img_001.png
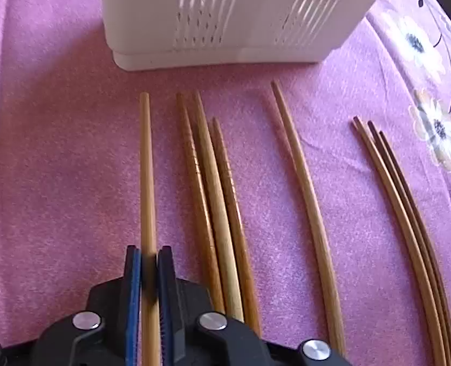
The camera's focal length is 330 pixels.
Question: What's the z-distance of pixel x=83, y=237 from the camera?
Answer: 0.130 metres

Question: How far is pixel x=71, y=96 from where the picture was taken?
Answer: 0.148 metres

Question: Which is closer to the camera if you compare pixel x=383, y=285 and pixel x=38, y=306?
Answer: pixel x=38, y=306

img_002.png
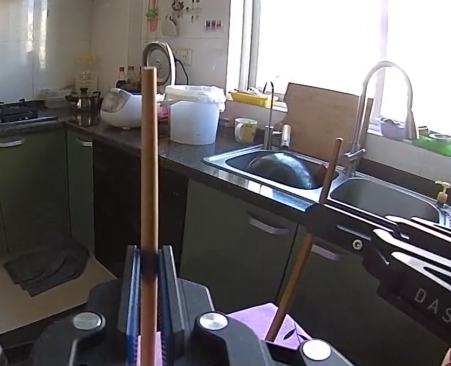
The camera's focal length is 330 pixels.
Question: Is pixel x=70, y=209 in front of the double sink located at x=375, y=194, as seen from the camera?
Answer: no

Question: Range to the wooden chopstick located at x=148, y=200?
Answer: 0.124 metres

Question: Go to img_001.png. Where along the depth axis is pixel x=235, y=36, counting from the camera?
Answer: 0.151 metres

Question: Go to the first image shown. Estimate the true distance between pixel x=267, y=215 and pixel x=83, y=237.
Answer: 0.084 metres

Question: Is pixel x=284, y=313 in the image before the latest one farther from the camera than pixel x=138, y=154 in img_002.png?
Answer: no

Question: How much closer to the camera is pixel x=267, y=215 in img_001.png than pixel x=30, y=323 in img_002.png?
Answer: 1.051 metres

